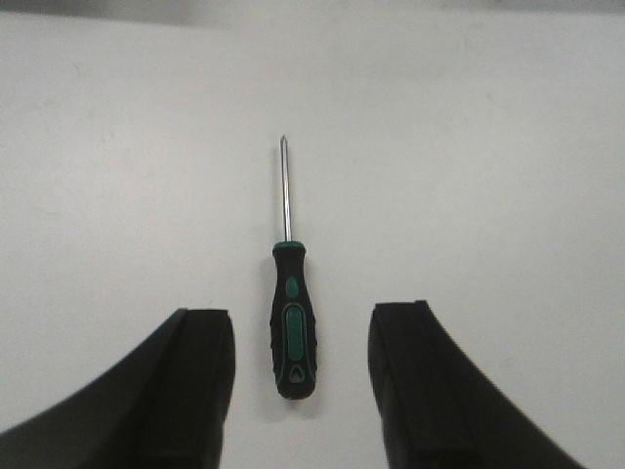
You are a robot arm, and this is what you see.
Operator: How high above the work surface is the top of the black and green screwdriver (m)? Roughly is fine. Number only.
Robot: 0.04
